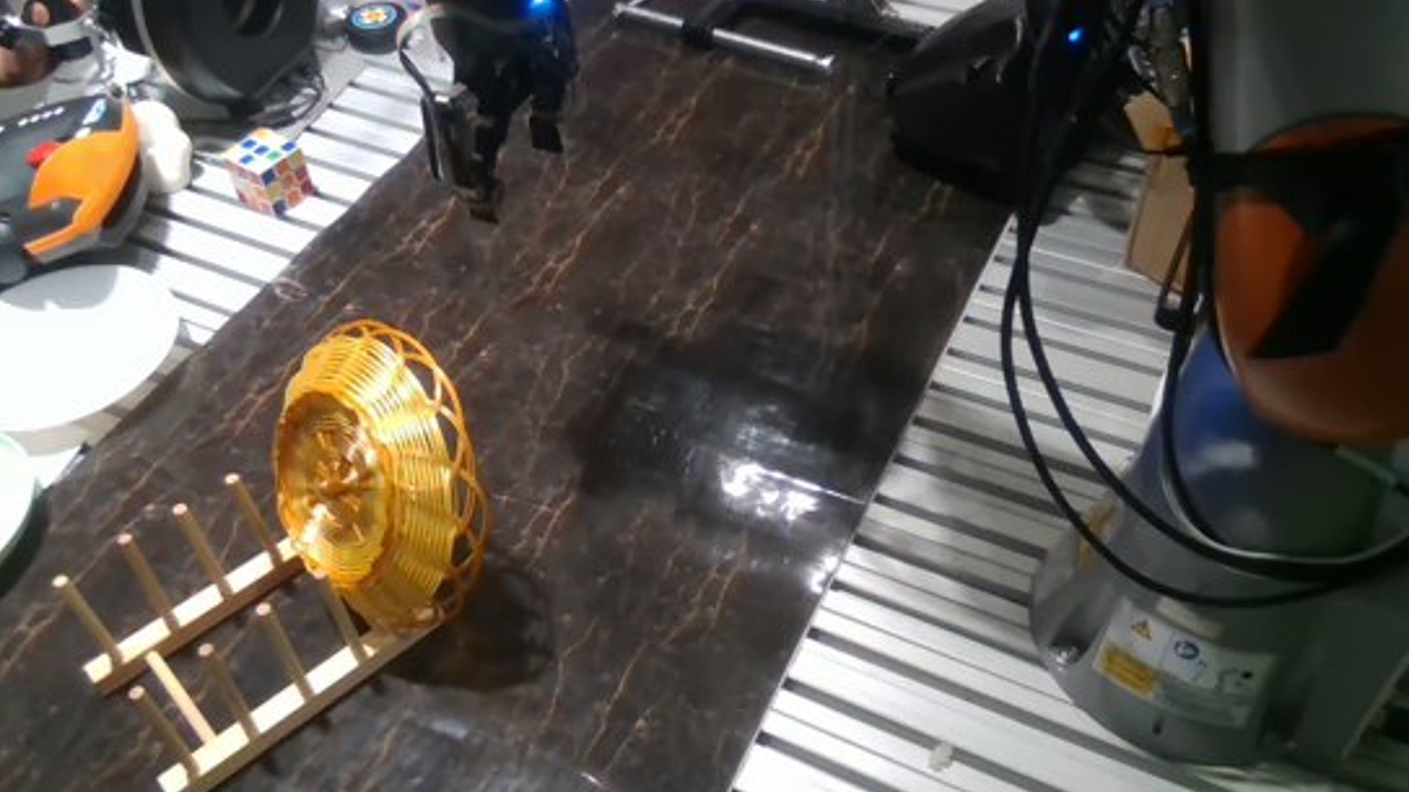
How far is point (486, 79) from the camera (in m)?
0.735
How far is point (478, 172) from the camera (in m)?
0.761
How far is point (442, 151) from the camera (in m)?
0.737
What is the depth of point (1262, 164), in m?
0.480
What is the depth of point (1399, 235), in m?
0.456
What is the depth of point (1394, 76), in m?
0.441
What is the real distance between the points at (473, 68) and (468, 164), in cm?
5.8
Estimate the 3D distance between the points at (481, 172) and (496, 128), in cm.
3.0
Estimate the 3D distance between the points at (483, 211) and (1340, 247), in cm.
50.9
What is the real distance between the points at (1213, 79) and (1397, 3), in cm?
7.8
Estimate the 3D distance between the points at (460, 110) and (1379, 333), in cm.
49.9
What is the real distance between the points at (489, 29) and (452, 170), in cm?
9.1
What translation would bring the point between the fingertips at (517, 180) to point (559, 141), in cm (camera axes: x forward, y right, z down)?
1.6, 2.7, -3.1
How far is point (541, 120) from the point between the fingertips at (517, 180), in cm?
4.8
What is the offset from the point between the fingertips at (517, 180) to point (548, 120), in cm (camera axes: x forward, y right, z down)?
0.6, 2.1, -4.3
